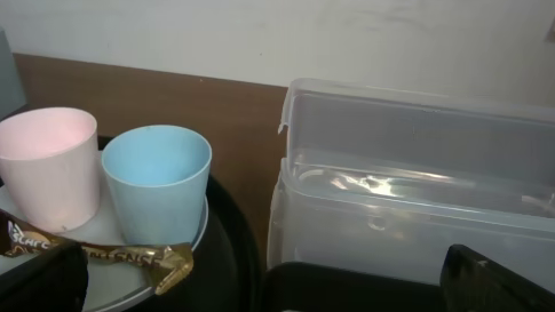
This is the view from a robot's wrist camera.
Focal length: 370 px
From the viewpoint of someone standing in front of the camera but facing away from the lens, on which side, left or right, does the pink cup near [40, 144] sit relative to the light-blue cup near [157, 157]? Left
If something is placed just left of the pink cup near [40, 144] in the picture, is it on the side of the pink cup near [40, 144] that faces the light-blue cup near [157, 157]? No
